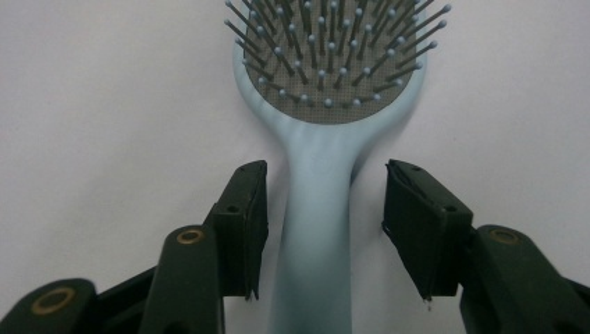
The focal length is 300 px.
If you stretched a string from the surface at x=302, y=134 straight to the surface at x=560, y=258, how long would it be? (in centimetres)
=> 10
Give me the range from the camera to the surface at x=312, y=98. (in centimetres)
=> 9
What's the depth of the surface at x=78, y=117 in this frame? (in centimetres)
=> 13
Is the surface at x=302, y=134 set back farther from the camera than the surface at x=188, y=135? Answer yes or no.
=> No.
